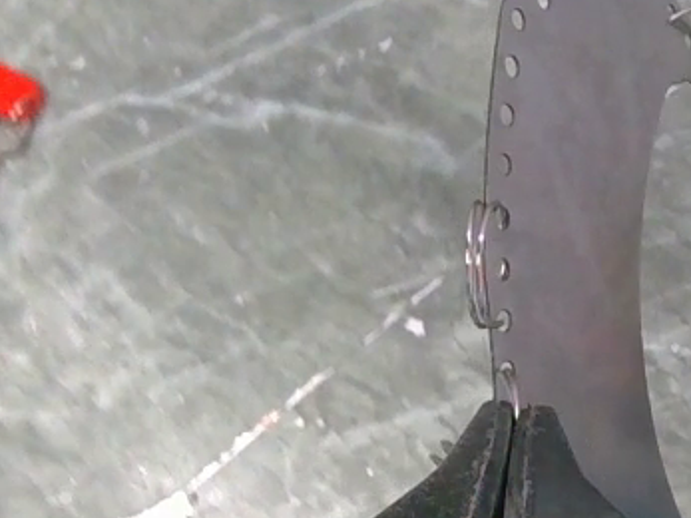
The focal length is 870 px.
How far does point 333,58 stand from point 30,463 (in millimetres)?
214

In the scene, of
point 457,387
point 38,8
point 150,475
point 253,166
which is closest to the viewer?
point 457,387

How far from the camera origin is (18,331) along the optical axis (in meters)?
0.41

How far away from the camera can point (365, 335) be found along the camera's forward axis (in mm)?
362

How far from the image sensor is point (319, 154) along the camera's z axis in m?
0.39

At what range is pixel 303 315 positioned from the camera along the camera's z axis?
1.223ft

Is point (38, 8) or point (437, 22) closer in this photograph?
point (437, 22)

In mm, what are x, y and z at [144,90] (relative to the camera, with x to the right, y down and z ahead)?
(-87, -75, 427)

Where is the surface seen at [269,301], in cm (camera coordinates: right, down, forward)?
(-3.0, 1.8, 37.9)

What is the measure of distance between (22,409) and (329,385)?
13.3cm

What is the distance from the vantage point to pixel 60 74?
0.44m

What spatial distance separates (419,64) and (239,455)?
18.2cm

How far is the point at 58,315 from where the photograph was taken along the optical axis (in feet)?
1.34

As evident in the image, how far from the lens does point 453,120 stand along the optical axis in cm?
37.6

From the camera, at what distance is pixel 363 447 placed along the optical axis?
349mm

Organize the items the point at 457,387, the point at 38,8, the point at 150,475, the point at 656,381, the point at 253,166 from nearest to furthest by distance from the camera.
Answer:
the point at 656,381 → the point at 457,387 → the point at 150,475 → the point at 253,166 → the point at 38,8

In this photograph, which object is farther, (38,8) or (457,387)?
(38,8)

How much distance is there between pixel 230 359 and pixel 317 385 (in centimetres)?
4.0

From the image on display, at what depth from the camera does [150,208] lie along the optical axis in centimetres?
40.9

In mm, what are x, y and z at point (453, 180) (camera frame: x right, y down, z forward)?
(46, -33, 368)

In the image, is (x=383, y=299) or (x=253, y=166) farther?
(x=253, y=166)

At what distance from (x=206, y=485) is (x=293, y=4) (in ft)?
0.70

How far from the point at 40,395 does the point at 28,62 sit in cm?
15.7
